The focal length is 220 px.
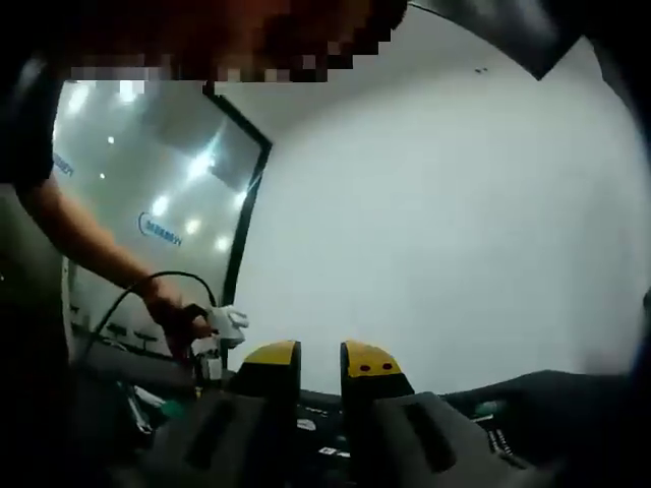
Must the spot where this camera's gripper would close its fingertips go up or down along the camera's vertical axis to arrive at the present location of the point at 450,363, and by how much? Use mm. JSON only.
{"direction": "down", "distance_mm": 275}

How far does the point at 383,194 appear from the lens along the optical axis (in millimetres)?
791

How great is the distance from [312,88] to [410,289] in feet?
4.349

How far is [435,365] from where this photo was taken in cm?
46.5

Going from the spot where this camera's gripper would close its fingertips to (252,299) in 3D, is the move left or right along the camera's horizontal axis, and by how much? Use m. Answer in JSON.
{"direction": "left", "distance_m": 0.340}

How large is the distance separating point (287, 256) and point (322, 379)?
0.528 meters

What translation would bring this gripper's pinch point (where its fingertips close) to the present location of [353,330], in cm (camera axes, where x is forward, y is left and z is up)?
(51.3, -8.2, -22.5)

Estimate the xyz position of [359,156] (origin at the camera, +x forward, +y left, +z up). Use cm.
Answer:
(94.9, -16.8, 41.0)

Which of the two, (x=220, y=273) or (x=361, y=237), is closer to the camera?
(x=361, y=237)

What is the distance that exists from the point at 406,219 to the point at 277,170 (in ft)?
3.002

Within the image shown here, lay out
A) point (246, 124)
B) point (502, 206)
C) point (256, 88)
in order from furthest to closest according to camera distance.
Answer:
point (246, 124) → point (256, 88) → point (502, 206)

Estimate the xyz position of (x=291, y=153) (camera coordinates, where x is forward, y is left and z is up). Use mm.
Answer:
(1294, 210, 581)

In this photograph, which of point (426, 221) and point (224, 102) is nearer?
point (426, 221)

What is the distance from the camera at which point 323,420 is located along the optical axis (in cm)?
25.7

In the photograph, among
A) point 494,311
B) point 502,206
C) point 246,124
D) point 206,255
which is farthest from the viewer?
point 246,124

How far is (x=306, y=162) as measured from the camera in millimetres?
1149

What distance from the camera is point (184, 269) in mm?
831

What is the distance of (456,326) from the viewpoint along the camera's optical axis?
48.3 centimetres

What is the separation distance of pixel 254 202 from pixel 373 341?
1044 millimetres

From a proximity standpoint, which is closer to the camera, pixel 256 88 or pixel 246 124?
pixel 256 88

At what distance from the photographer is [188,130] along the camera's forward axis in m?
0.933

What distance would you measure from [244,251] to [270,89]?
1.081m

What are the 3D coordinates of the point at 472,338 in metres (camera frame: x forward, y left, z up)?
(0.442, -0.406, -0.261)

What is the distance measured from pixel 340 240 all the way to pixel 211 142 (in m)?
0.996

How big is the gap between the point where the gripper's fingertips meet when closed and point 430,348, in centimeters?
52.5

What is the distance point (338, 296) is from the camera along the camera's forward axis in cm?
72.2

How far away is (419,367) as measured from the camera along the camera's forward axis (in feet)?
1.598
